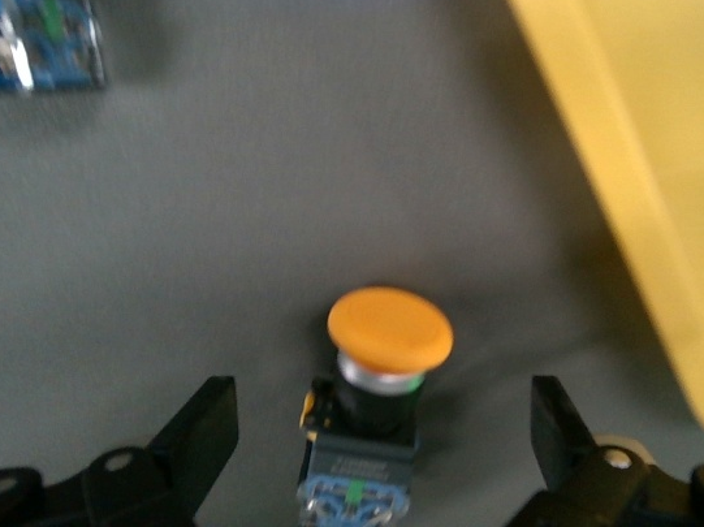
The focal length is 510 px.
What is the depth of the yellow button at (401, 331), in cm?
15.9
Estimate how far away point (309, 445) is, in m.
0.16
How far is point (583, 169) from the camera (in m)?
0.17
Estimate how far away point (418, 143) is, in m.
0.16
